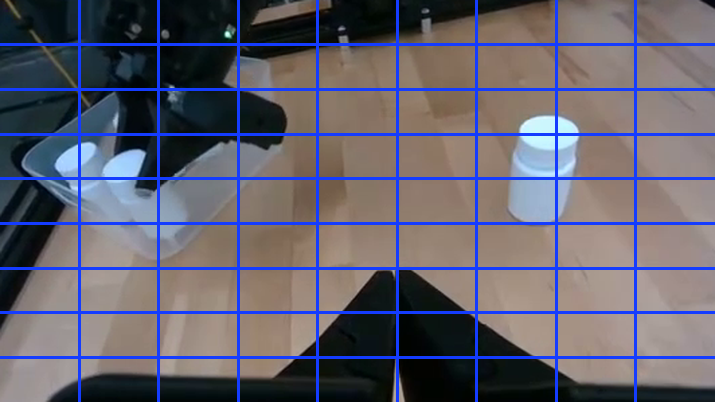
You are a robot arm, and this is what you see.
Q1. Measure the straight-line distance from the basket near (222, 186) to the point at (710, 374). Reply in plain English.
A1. The segment joining the basket near (222, 186) and the point at (710, 374) has a length of 35.3 centimeters.

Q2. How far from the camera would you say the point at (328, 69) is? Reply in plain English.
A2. The point at (328, 69) lies at roughly 53.0 centimeters from the camera.

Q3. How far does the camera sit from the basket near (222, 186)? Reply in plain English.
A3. Relative to the camera, the basket near (222, 186) sits at a depth of 37.7 centimeters.

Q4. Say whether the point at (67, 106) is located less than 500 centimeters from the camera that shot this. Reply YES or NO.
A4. YES

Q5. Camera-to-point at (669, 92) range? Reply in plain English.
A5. The photo places the point at (669, 92) at a depth of 39.8 centimeters.

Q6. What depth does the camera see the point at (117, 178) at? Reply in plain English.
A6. The range from the camera to the point at (117, 178) is 31.0 centimeters.

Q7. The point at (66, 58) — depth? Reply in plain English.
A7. From where the picture was taken, the point at (66, 58) is about 266.4 centimeters away.

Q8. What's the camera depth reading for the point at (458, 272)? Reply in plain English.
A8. The point at (458, 272) lies at roughly 30.0 centimeters from the camera.

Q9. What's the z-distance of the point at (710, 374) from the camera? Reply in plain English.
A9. The camera sees the point at (710, 374) at a depth of 23.2 centimeters.

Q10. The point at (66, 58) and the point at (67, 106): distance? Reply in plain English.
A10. A string stretched from the point at (66, 58) to the point at (67, 106) would measure 54.9 centimeters.

